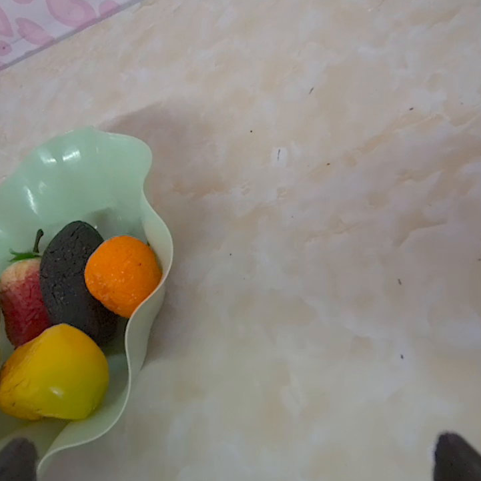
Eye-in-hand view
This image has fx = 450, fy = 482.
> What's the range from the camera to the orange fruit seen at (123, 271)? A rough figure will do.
~27 cm
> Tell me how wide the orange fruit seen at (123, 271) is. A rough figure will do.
~4 cm
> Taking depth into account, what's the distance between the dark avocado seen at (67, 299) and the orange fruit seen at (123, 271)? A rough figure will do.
~5 cm
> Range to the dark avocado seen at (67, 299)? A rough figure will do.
~29 cm
